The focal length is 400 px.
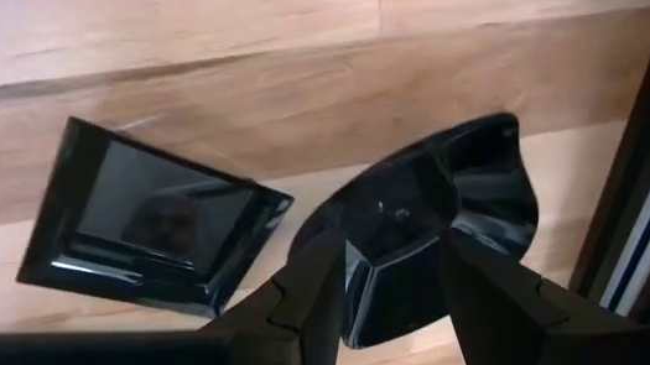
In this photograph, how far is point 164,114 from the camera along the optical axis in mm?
125

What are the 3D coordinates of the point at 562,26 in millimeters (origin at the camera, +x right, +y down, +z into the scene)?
(78, -52, 125)

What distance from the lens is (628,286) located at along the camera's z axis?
0.190 meters

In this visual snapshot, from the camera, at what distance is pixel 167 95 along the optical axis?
121 millimetres

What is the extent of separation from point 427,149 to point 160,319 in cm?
13.0

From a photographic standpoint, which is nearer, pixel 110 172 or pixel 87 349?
pixel 87 349

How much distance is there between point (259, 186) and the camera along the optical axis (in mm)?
142

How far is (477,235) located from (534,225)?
33 mm

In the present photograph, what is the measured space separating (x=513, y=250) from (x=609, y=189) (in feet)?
0.173

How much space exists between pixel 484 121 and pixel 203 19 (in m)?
0.098

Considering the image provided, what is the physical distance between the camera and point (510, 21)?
0.121 meters

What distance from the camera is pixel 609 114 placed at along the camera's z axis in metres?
0.148

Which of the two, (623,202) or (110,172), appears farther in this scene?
(623,202)

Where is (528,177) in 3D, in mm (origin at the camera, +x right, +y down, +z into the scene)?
(83, -2, 158)

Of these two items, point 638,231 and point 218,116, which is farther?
point 638,231

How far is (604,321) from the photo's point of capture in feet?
0.180

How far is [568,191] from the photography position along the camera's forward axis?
169 millimetres

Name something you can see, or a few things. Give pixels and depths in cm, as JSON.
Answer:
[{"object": "square plate", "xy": [155, 217], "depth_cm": 14.0}, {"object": "wavy-edged plate", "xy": [489, 192], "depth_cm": 15.3}]
